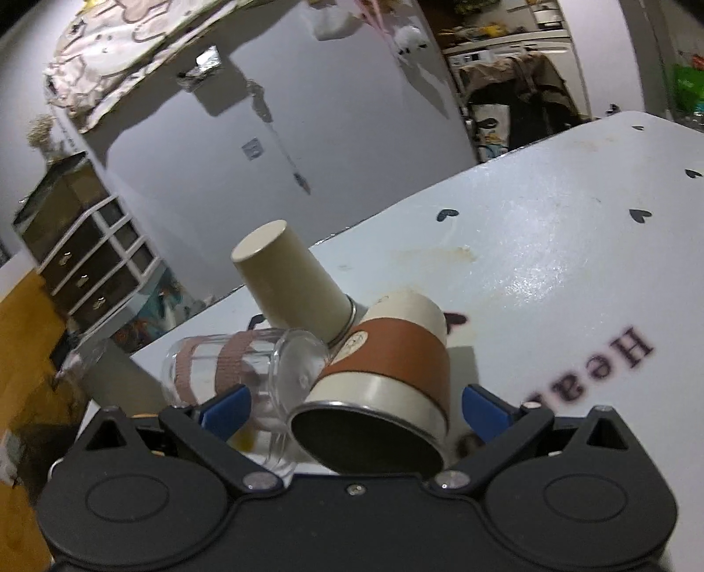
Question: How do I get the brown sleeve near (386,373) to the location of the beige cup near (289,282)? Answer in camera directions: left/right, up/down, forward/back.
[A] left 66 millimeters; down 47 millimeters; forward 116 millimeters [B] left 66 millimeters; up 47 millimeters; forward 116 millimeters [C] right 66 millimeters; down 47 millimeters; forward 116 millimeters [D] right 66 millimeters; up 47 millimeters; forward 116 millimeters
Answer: B

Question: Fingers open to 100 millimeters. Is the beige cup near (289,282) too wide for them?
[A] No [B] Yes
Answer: A

